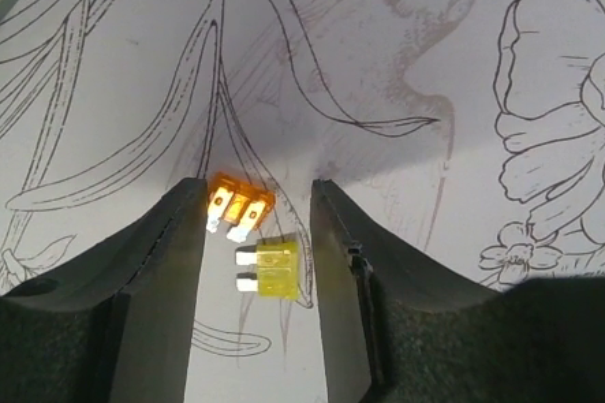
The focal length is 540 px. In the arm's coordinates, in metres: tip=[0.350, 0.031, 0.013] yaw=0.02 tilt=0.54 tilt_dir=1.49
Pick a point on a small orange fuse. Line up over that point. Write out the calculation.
Small orange fuse: at (236, 202)
Where the gripper would land: (245, 188)
Offset right in the image ≈ -0.002 m
Offset up in the image ≈ -0.004 m
Image right, in the arm's axes = (cos(yaw), sin(yaw)) = (cos(0.02), sin(0.02)) = (1.000, 0.020)
Image up, in the arm's axes = (-sin(yaw), cos(yaw)) = (-0.020, 1.000)
Move = offset right · image right + offset up · image up = -0.002 · (1.000, 0.020) + (-0.004) · (-0.020, 1.000) = (-0.002, -0.004) m
Goal = tip + move = (0.350, 0.031) + (-0.002, -0.004) = (0.348, 0.027) m
Length of the move = √((-0.002)² + (-0.004)²) = 0.004 m
Lined up to begin with (within 0.02 m)? 0.004 < 0.02, so yes
